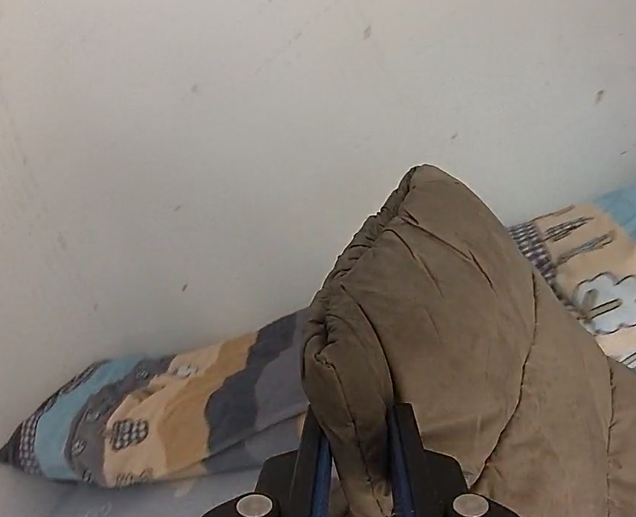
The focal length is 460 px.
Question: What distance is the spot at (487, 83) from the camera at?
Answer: 89.3cm

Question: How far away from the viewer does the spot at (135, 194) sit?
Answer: 117.6cm

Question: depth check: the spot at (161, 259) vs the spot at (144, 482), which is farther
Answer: The spot at (161, 259)

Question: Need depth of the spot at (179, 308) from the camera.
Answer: 125.5cm

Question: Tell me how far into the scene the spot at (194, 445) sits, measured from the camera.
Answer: 75.8cm

